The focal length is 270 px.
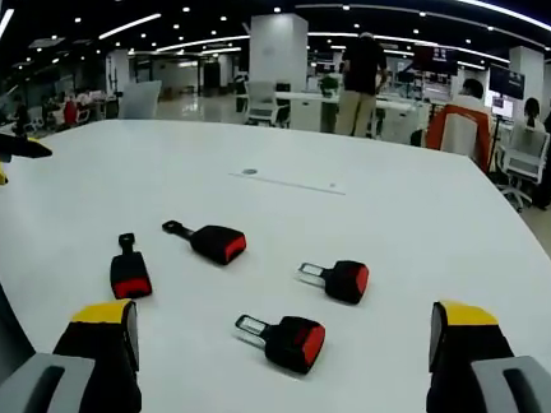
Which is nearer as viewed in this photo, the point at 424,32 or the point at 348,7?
the point at 348,7

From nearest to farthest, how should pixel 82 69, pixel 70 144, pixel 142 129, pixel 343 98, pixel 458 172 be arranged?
pixel 458 172 < pixel 70 144 < pixel 142 129 < pixel 343 98 < pixel 82 69

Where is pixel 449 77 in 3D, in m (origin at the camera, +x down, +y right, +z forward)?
(-1.708, 2.387, 2.789)

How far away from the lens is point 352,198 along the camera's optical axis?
573 mm

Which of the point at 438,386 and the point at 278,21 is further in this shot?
the point at 278,21

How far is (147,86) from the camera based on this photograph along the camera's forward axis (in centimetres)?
159.2

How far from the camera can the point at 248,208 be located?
0.519 m

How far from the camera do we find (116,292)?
27.2 centimetres

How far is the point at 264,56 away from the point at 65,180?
557.6 centimetres

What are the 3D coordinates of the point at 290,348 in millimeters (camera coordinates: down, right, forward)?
(128, 13, 218)

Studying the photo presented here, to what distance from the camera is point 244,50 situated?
5461 millimetres

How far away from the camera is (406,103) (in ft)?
9.909

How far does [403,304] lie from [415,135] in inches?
124.85

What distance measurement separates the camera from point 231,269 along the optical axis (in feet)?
1.170

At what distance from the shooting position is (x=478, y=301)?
27.4 centimetres

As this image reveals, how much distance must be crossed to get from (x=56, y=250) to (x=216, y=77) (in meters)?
6.003

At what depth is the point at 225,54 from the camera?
5546mm

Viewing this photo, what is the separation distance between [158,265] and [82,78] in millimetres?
7416

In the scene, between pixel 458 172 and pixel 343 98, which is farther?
pixel 343 98

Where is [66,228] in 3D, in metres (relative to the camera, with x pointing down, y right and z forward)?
(0.052, -0.402, 0.406)

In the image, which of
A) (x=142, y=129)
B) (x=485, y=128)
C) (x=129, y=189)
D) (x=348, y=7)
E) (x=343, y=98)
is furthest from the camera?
(x=348, y=7)

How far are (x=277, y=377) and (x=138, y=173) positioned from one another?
654mm

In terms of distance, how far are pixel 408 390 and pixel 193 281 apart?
283mm
